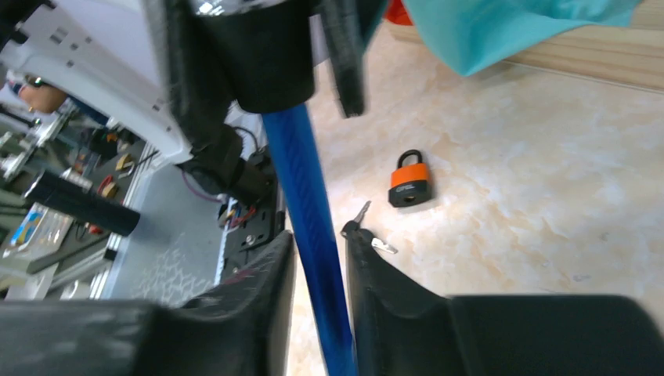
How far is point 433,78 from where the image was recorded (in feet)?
1.503

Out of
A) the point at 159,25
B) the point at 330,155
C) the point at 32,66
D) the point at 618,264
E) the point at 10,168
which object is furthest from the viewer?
the point at 10,168

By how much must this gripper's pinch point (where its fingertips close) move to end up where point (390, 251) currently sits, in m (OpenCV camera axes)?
(0.067, 0.046, 0.219)

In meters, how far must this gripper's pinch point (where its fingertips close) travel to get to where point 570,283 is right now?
0.225

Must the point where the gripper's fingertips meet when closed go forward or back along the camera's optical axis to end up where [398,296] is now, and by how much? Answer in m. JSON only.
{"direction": "back", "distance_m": 0.072}

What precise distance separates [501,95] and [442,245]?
0.186 m

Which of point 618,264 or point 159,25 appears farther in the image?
point 618,264

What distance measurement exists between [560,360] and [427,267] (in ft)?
1.046

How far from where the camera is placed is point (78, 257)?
94.7 centimetres

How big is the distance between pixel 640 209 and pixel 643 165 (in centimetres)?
3.9

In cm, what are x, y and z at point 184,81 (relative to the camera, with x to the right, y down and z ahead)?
(-2.7, -2.0, 6.2)

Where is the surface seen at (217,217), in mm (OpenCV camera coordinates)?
(-205, 48, 603)

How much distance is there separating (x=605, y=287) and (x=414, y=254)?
156mm

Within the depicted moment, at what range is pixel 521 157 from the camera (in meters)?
0.332

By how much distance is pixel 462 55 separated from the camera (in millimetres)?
366

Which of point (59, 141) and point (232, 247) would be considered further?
point (59, 141)

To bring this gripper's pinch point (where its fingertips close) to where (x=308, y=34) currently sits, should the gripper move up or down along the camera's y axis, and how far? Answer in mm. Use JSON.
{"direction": "up", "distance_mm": 55}

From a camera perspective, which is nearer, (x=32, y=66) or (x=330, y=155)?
(x=32, y=66)

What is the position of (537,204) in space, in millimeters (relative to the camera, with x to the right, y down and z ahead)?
(184, 13, 301)

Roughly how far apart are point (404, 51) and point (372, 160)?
0.201 metres

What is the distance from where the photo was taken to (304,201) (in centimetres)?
10.0

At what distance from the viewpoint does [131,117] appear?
0.388 metres

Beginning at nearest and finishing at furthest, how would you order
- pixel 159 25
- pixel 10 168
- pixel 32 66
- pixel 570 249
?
pixel 159 25
pixel 570 249
pixel 32 66
pixel 10 168

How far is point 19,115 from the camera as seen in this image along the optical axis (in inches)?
102.23

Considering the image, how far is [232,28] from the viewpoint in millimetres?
68

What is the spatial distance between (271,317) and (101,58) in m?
0.398

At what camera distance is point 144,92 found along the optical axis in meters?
0.387
